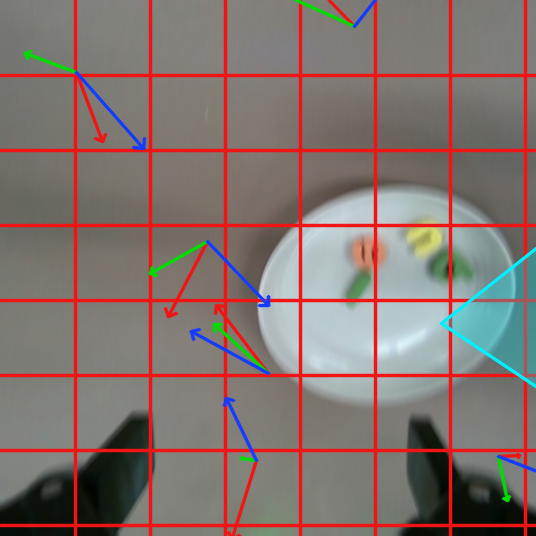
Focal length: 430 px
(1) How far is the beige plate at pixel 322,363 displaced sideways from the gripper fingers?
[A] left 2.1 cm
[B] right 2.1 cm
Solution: [B]
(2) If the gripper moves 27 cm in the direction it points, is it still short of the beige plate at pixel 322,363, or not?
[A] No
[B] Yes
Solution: [A]
